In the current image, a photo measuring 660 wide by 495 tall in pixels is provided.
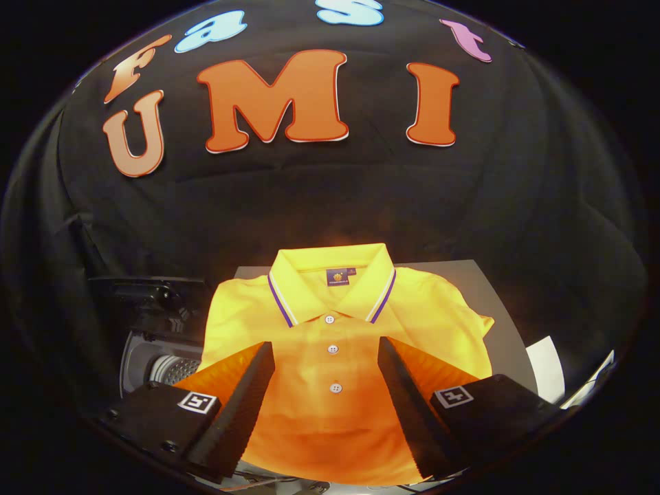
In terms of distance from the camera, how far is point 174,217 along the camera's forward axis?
0.639 metres

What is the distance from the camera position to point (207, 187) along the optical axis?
1.913 ft

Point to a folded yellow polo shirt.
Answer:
(332, 330)

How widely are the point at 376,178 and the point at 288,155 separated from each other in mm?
262

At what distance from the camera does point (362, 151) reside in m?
0.569

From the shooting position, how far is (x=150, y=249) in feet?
2.392

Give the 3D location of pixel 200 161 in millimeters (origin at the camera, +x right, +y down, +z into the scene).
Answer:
(-369, -288, 528)

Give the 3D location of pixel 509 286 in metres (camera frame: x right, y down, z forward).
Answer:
(1.007, 0.234, 0.951)

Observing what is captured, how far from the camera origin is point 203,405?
57mm

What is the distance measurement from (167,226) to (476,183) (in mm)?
1120

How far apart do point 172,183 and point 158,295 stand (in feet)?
1.465

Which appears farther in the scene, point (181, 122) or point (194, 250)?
point (194, 250)

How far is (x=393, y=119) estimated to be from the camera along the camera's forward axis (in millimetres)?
511

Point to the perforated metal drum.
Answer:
[175,368]

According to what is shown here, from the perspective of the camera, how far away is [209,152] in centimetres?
51.5

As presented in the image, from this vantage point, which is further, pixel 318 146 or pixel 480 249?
pixel 480 249

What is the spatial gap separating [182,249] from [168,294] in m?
0.487

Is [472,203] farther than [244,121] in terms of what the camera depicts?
Yes

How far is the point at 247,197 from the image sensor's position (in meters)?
0.624
